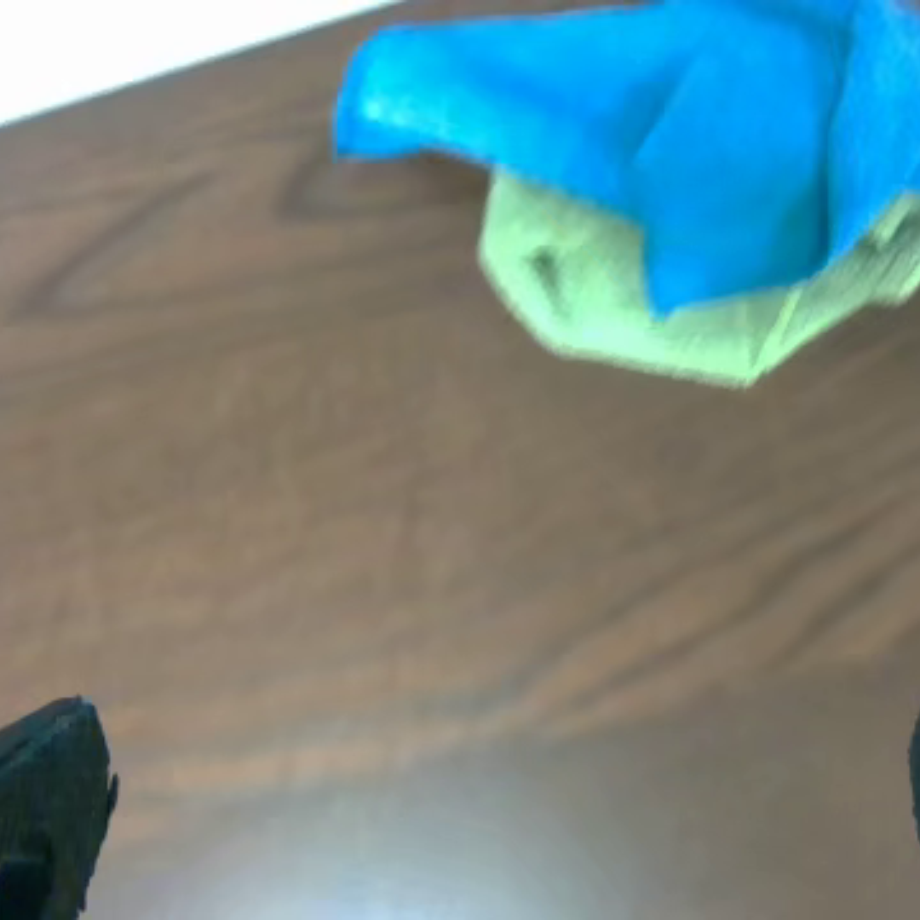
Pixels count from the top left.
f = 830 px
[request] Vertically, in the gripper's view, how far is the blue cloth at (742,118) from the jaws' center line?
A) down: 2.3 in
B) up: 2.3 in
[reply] B
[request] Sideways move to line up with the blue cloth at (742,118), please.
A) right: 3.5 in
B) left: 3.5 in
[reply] A
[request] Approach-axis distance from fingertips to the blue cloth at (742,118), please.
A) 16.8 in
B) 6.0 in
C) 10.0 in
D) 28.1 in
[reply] C
